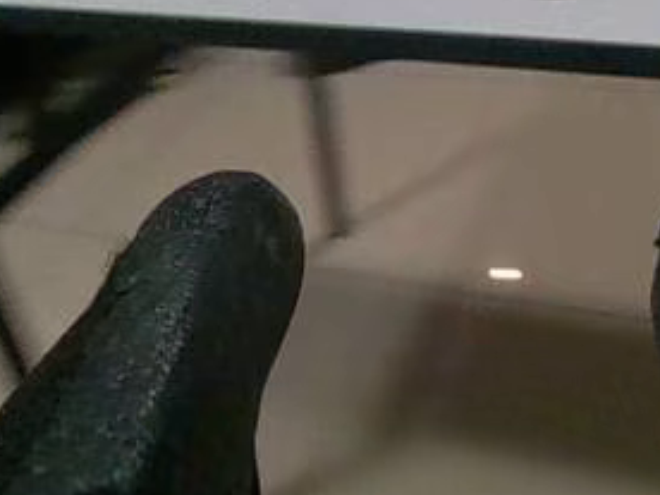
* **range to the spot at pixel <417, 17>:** 37.8 centimetres
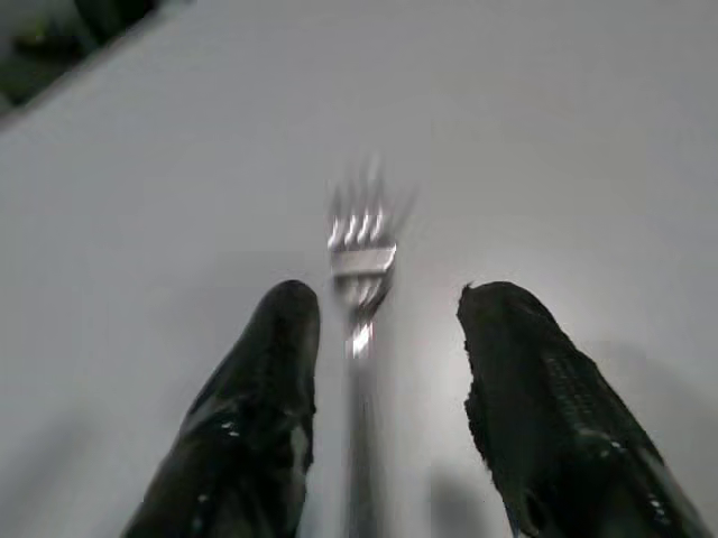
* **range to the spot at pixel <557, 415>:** 6.2 centimetres
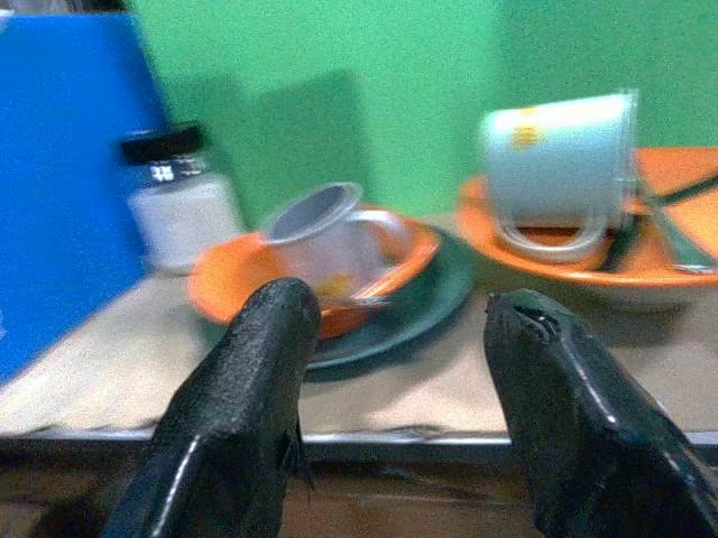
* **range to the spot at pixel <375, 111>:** 48.8 centimetres
